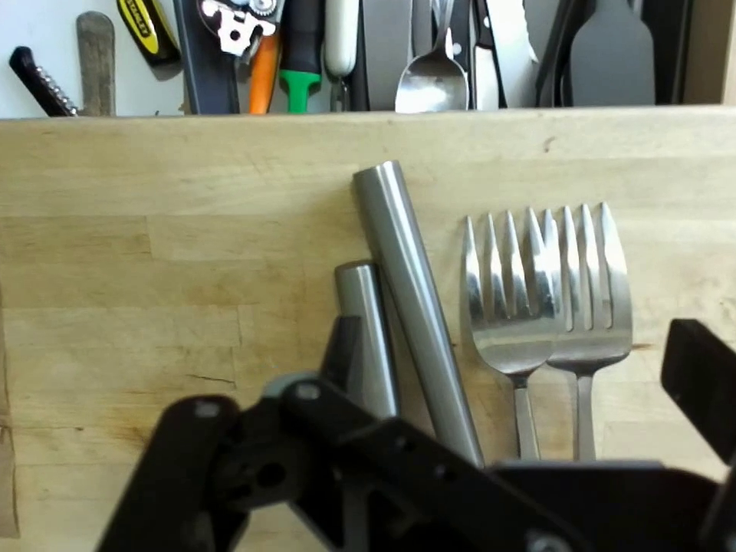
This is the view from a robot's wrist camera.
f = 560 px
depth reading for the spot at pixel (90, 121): 27.0 cm
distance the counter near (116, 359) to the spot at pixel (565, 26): 36.1 cm
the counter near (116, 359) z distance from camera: 30.5 cm
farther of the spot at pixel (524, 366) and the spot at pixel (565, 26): The spot at pixel (565, 26)
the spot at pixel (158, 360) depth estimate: 30.3 cm
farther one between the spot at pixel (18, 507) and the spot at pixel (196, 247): The spot at pixel (18, 507)
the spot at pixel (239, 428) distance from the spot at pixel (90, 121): 21.5 cm
